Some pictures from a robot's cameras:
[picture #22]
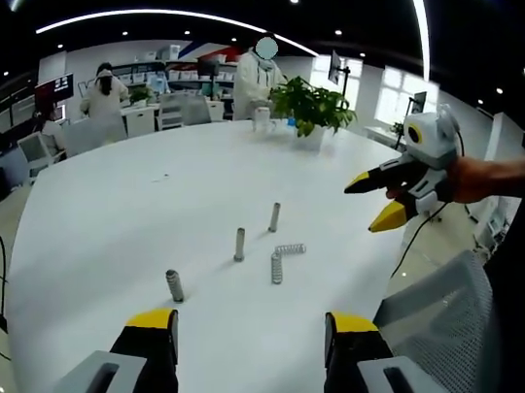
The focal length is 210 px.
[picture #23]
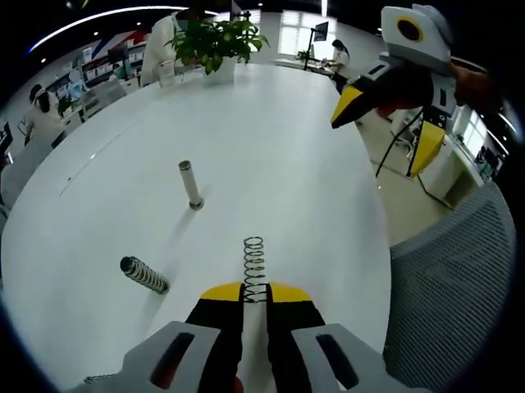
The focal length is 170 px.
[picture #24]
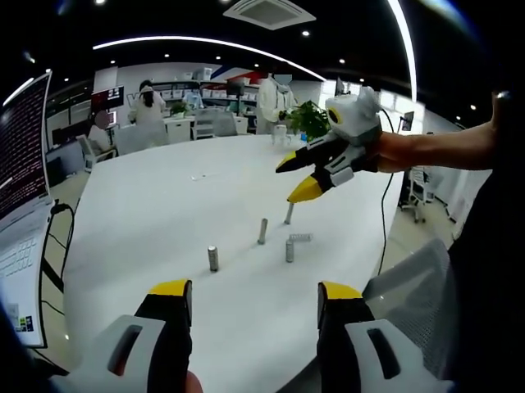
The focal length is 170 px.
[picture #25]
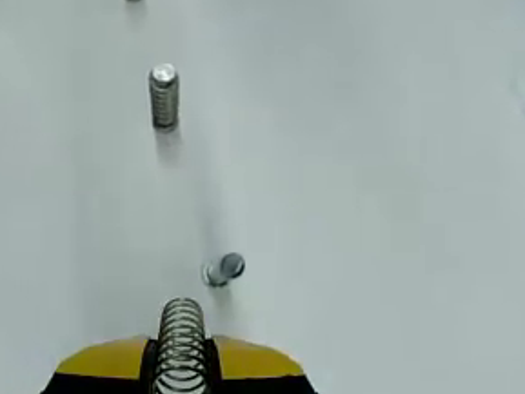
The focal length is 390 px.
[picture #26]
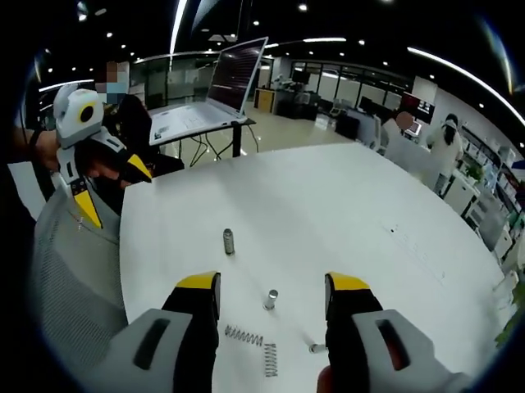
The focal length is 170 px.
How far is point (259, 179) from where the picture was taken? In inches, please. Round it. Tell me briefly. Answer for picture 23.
Roughly 9 in from the viewpoint.
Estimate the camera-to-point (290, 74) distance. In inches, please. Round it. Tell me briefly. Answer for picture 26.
I'd estimate 187 in.
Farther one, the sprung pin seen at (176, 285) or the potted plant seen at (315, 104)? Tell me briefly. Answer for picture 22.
Farther: the potted plant
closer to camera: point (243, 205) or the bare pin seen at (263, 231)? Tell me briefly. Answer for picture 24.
The bare pin seen at (263, 231) is closer to the camera.
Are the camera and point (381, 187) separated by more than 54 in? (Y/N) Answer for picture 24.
N
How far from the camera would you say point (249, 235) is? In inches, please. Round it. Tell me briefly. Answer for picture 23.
Depth: 7 in.
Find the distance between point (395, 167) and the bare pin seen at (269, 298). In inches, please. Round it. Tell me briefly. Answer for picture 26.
That's roughly 37 in.
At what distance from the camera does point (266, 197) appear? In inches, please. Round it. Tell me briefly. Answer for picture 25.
It's about 9 in away.
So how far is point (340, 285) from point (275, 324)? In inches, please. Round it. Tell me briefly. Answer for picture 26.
Straight line: 7 in.
